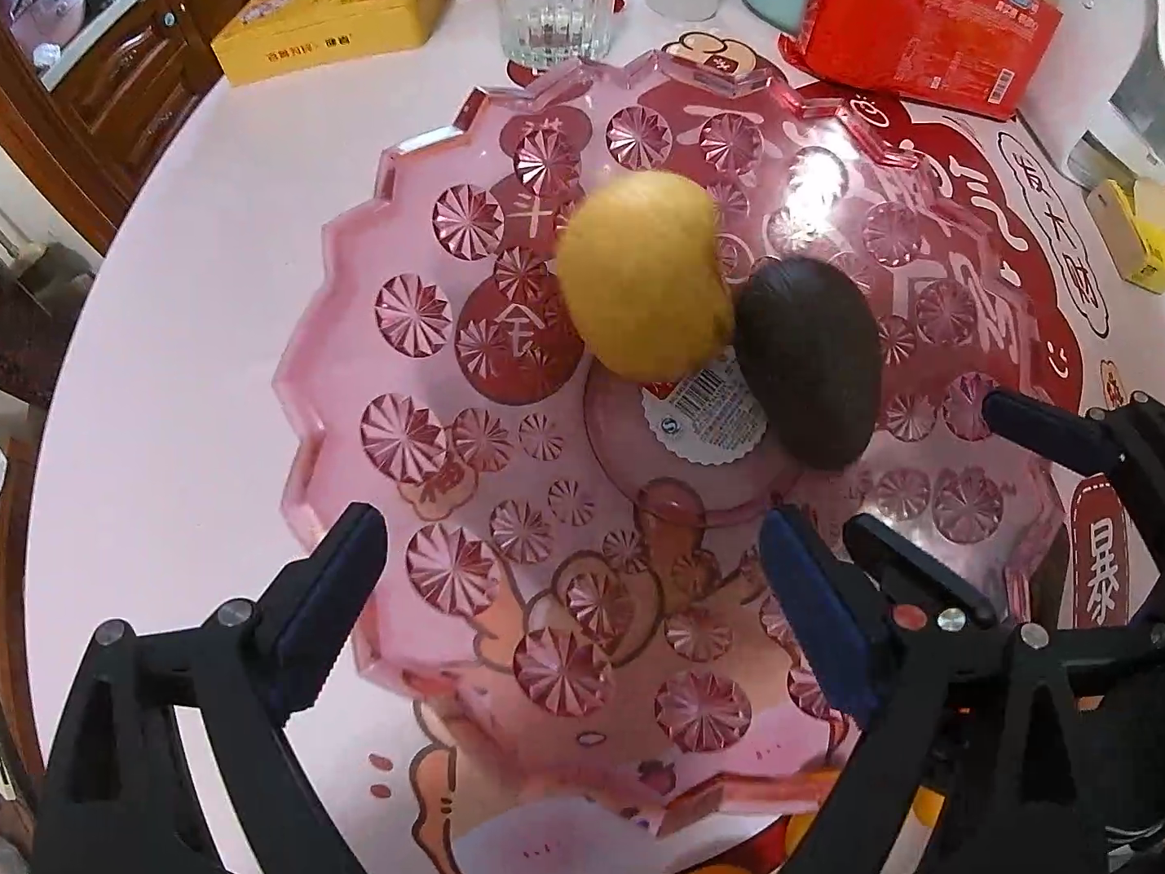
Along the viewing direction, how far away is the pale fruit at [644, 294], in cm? 14.7 centimeters
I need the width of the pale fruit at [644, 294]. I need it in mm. 50 millimeters
